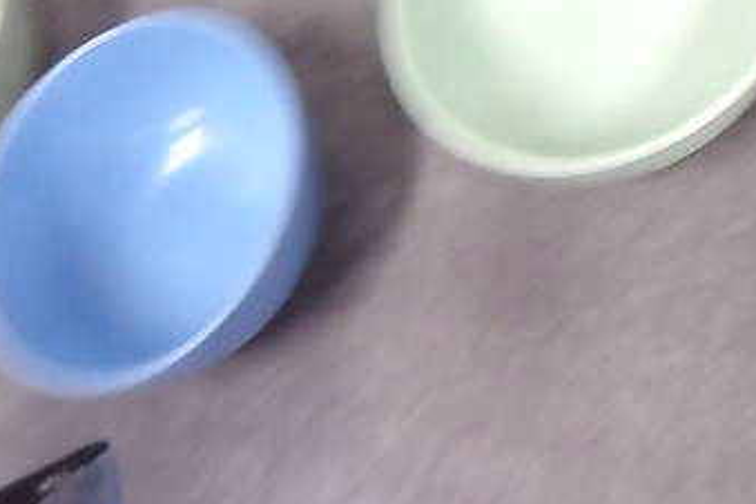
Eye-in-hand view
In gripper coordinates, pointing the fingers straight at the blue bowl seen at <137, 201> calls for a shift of 13.6 cm to the left and 4.8 cm down.
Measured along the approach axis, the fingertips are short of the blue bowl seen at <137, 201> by 27.8 cm.
